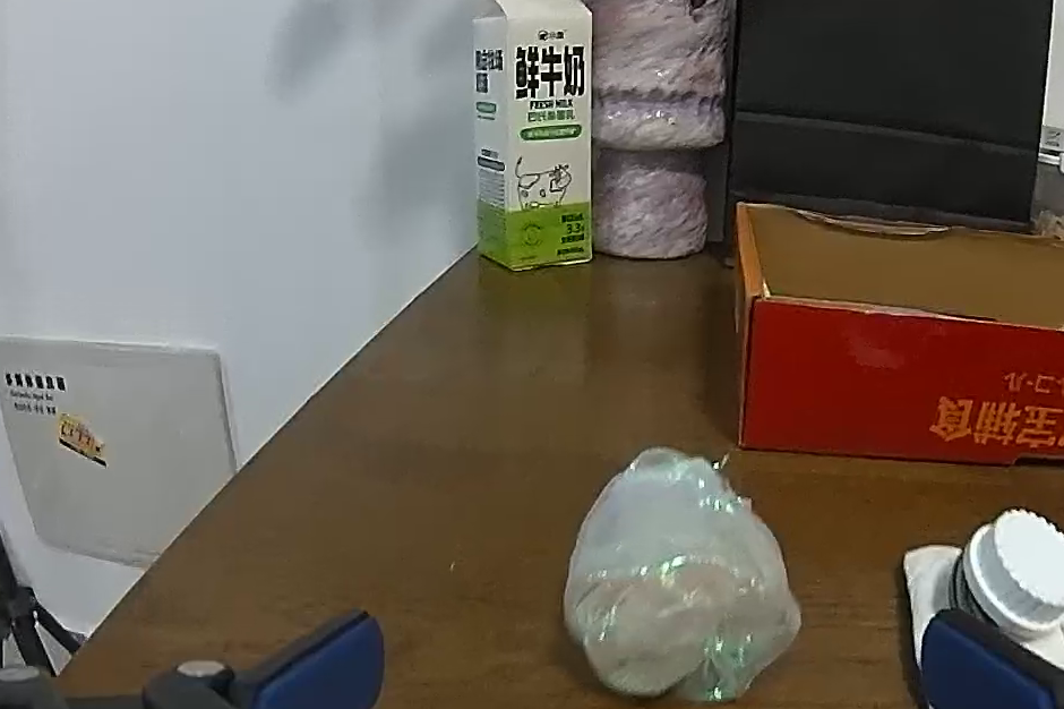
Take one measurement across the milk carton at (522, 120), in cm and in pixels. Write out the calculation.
True size ~ 8.9 cm
Endpoints: (475, 120), (589, 120)
Apparent size = 589 - 475 = 114 px
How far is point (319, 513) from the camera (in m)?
0.32
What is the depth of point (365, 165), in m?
0.80
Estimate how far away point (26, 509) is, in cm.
102.0
